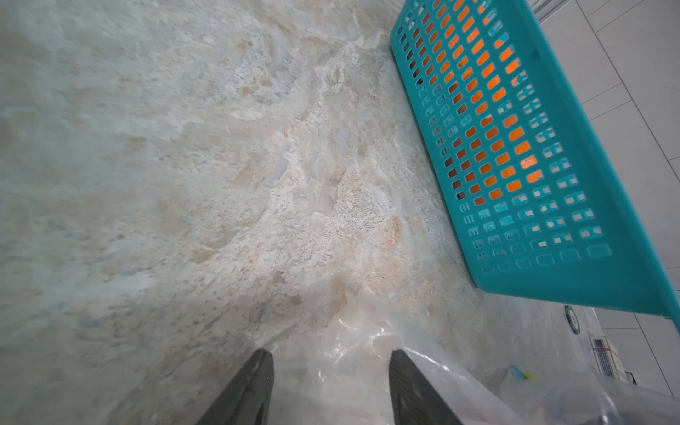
> Say which is more distant from the camera: point (591, 317) or point (371, 136).
Of point (591, 317) and point (371, 136), the one sitting further away is point (591, 317).
> Distance of point (150, 135) relative to point (606, 48)?
The real-world distance between point (606, 48) and point (150, 135) is approximately 31.0 inches.
> What's the distance to point (361, 110) from the camera position?
From the lens, point (361, 110) is about 7.8 inches away.
> Please report the distance between the lens and point (606, 48).
Seen from the camera, point (606, 48) lies at a depth of 18.7 inches.
> Camera-to-point (150, 135) range?
The range from the camera to point (150, 135) is 4.0 inches.
> Point (419, 183) and point (605, 31): which one is nearer to the camera?
Between point (419, 183) and point (605, 31), the one that comes first in depth is point (419, 183).
